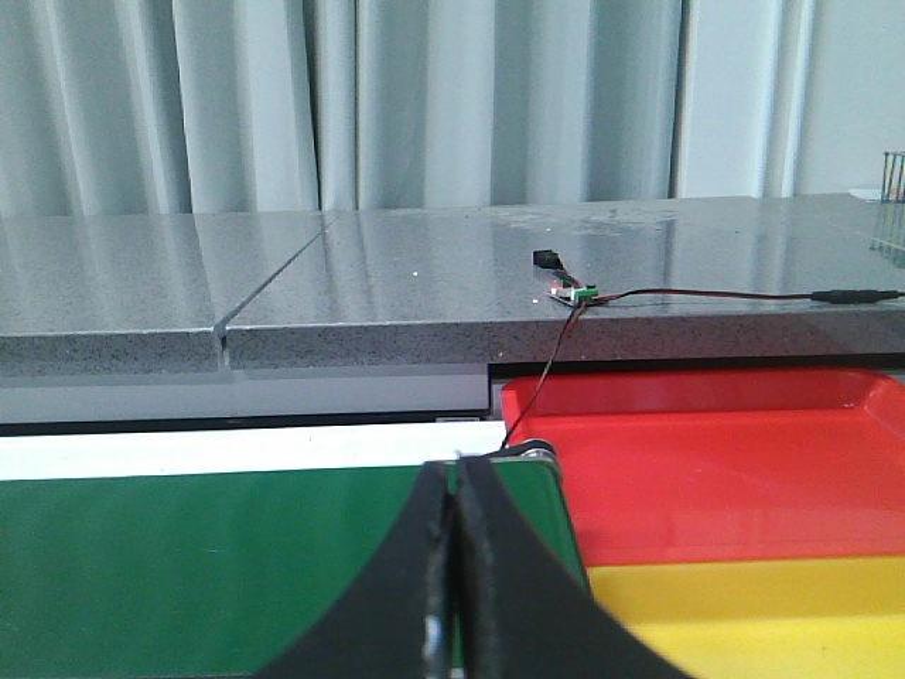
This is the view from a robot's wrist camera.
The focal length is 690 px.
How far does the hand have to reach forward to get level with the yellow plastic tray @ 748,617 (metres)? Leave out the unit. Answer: 0.195
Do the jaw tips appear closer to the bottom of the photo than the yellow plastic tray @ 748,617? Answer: no
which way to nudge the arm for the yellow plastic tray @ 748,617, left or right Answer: right
